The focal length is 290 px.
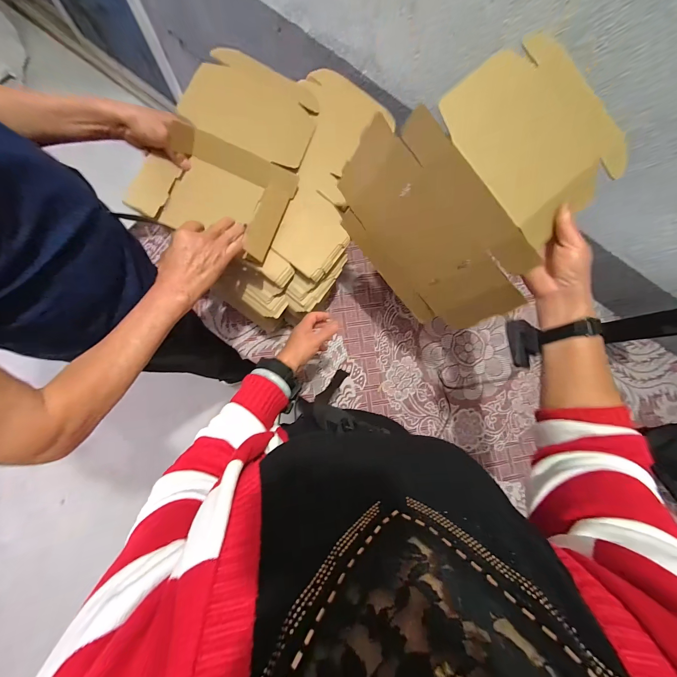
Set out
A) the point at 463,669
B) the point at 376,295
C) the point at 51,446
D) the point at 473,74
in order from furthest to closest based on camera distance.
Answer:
1. the point at 376,295
2. the point at 473,74
3. the point at 51,446
4. the point at 463,669

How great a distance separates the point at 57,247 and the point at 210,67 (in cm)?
44.8

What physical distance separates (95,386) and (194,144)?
0.455 metres

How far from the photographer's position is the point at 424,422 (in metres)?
0.713

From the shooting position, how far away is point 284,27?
0.692m

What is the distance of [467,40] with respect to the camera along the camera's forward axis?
1.640ft

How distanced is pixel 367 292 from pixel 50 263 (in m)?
0.585

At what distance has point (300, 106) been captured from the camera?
22.84 inches

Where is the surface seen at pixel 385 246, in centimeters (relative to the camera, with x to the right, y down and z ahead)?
(8.7, -17.2, 53.5)

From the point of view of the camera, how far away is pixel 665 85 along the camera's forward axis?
1.372ft

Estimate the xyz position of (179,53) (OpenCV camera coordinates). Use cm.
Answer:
(-52.8, -94.8, 95.1)

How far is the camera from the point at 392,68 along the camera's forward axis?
61.8 cm

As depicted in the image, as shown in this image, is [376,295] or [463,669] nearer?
[463,669]

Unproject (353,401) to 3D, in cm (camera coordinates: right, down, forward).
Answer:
(3.7, 15.7, 71.2)

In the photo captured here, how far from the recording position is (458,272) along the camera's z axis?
0.459 metres

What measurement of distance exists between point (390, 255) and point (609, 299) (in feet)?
2.065

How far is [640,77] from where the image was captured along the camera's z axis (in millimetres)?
425

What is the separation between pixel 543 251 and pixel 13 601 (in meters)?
1.934

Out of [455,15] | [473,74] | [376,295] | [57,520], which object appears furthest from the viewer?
[57,520]

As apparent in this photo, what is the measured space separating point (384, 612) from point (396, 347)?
23.77 inches

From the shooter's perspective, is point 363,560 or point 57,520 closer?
point 363,560

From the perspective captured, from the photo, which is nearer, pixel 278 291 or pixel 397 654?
pixel 397 654

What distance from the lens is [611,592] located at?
187 millimetres
